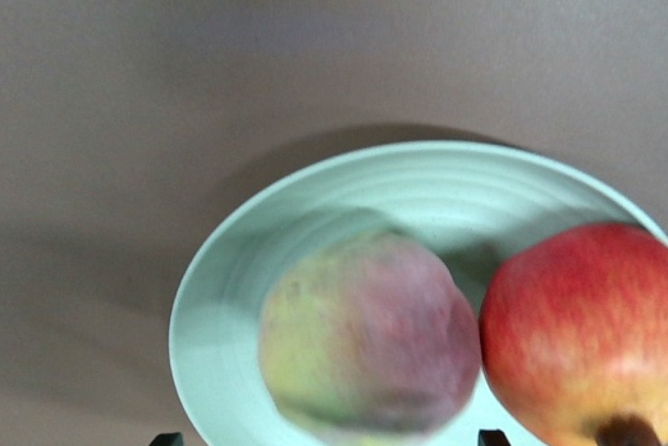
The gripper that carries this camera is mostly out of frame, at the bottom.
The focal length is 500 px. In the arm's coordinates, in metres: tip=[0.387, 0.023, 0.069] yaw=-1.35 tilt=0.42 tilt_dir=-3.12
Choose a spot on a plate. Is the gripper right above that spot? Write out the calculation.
Plate: at (214, 340)
Going straight down, the gripper lands at: (335, 428)
Offset right in the image ~ -0.061 m
Offset up in the image ~ -0.006 m (measured parallel to the ground, though from here the point appears above the landing spot)
Image right, in the arm's axes = (cos(yaw), sin(yaw)) = (cos(-1.35), sin(-1.35)) = (0.219, -0.976)
Image up, in the arm's axes = (-sin(yaw), cos(yaw)) = (0.976, 0.219)
Move = offset right * image right + offset up * image up = -0.061 * (0.219, -0.976) + (-0.006) * (0.976, 0.219) = (-0.019, 0.058) m
New position = tip + move = (0.387, 0.023) + (-0.019, 0.058) = (0.368, 0.081) m
Distance to move = sqrt((-0.019)**2 + 0.058**2) = 0.061 m
Lined up (within 0.02 m)? 0.061 >= 0.02, so no
